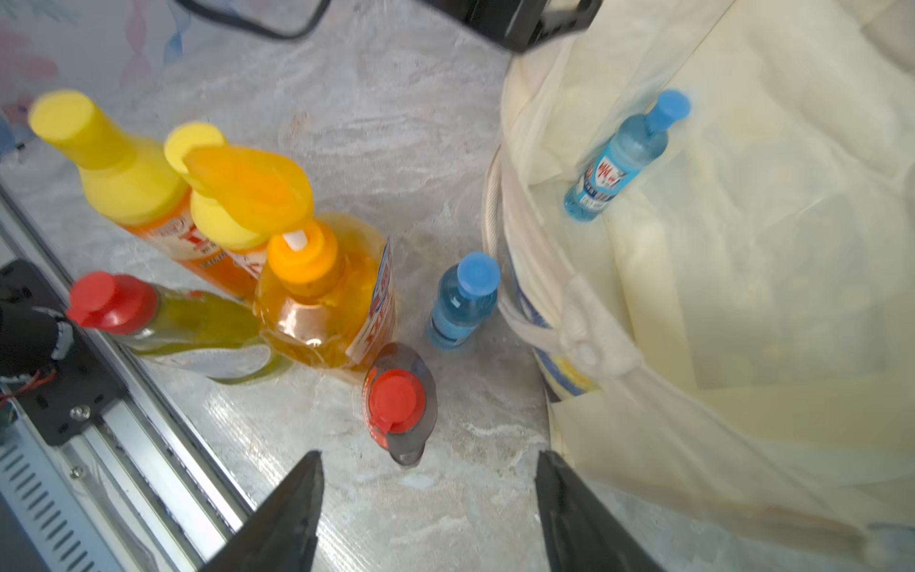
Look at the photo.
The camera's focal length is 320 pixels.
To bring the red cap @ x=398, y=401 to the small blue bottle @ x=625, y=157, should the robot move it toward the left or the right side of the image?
Right

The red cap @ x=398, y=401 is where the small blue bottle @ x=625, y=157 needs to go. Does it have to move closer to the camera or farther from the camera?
Closer

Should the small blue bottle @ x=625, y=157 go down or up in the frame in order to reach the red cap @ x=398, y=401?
Down

